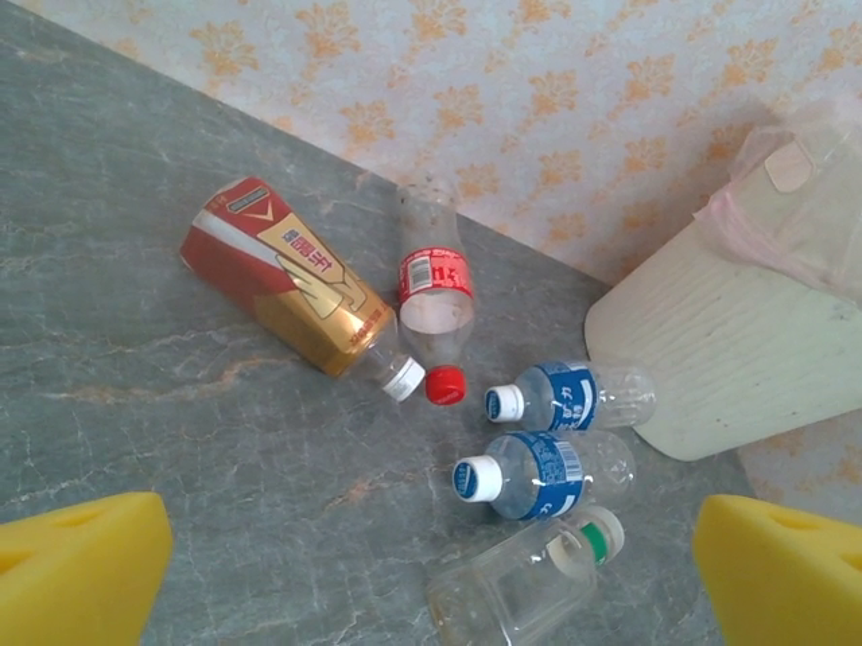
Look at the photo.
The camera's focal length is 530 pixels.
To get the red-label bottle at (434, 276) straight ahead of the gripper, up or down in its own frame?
Down
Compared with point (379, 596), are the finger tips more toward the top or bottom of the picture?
Top
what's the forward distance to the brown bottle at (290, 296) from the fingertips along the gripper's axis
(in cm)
Roughly 24.0 cm
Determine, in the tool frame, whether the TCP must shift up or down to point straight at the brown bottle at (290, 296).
Down
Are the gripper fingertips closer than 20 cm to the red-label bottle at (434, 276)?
No
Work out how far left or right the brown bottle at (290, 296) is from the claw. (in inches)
Left 3.5 in
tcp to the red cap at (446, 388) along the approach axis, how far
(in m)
Roughly 0.260 m
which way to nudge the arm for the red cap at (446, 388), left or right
Right
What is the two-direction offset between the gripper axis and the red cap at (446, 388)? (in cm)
Right 1.1 cm and down 13.9 cm
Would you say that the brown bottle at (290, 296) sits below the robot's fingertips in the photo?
No
